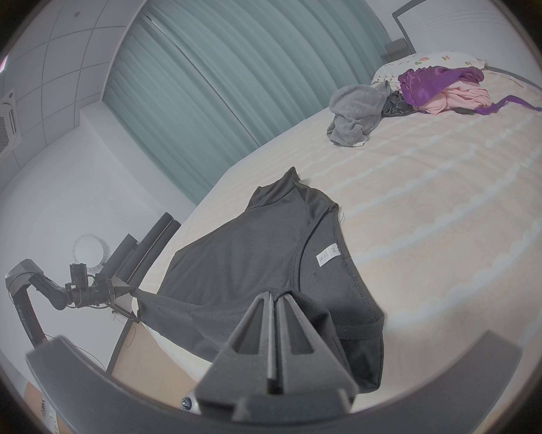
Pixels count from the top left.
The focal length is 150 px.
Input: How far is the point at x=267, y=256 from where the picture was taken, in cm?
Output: 25.3
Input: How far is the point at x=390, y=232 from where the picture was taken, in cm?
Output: 15.5
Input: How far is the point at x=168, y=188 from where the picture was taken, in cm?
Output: 222.7
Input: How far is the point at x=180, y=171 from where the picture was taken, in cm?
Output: 210.8
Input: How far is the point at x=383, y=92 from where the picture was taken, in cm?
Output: 31.5
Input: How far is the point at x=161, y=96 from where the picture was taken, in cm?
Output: 131.9
